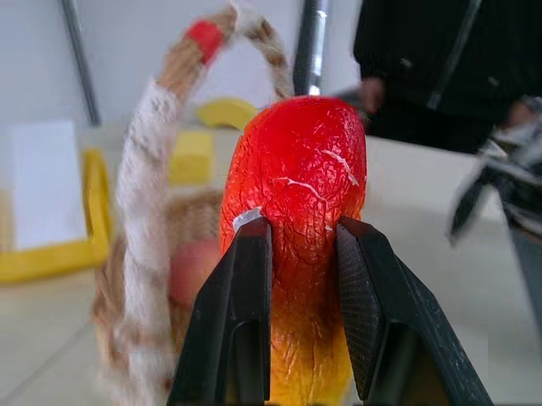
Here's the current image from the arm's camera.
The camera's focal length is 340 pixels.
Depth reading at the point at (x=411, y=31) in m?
0.889

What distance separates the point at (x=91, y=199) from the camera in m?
0.365

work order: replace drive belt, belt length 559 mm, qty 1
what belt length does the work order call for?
the work order calls for a belt length of 559 mm.

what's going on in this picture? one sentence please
a black two-fingered gripper is holding a wrinkly red and yellow object that looks like a fake fruit, with a woven basket and a pale table blurred behind it.

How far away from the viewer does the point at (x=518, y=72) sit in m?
0.866

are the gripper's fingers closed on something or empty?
they're closed on a red and yellow object.

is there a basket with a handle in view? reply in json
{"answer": "yes"}

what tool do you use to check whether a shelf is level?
a spirit level

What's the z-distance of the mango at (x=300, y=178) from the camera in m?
0.094

